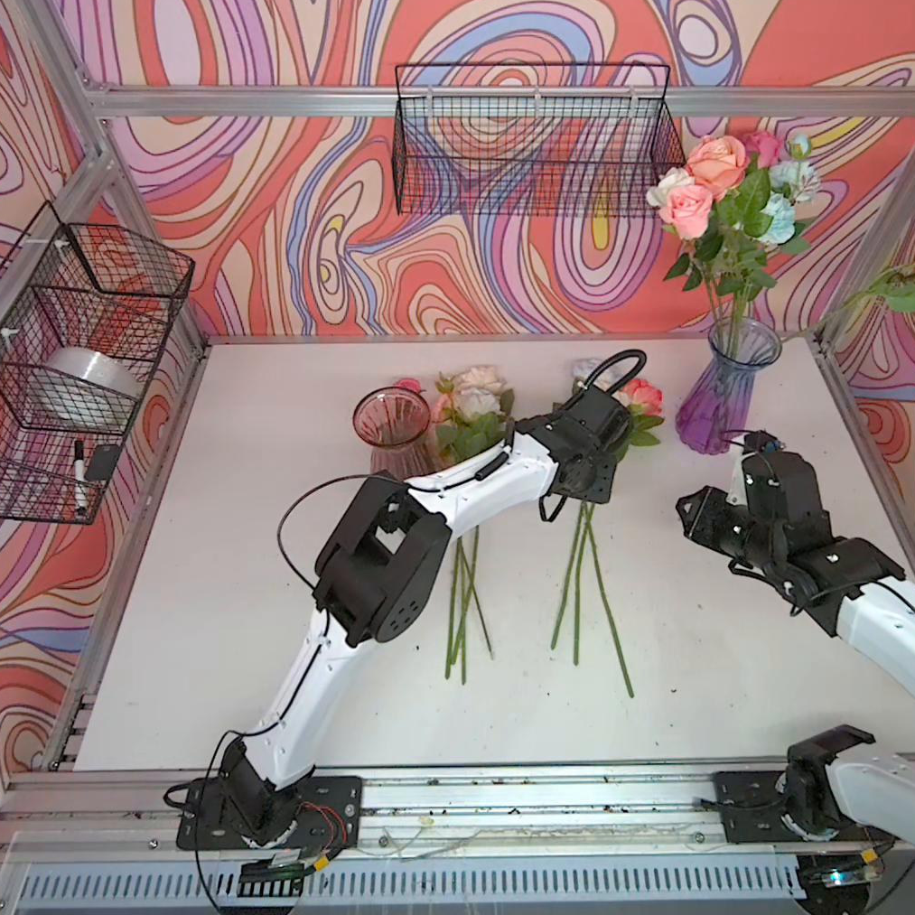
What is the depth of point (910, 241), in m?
1.059
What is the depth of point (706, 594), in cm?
93.2
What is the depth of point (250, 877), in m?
0.722
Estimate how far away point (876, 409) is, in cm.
115.5
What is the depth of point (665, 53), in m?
0.908
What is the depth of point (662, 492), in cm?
101.9
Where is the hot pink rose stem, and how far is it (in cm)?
(766, 149), 88.1 cm
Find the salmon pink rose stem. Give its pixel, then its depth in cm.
(717, 163), 77.9 cm
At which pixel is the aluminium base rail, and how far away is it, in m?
(635, 838), 0.738 m
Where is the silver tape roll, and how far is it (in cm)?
(79, 371), 75.1 cm
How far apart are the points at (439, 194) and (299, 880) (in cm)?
92.7
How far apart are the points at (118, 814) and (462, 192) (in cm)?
93.7
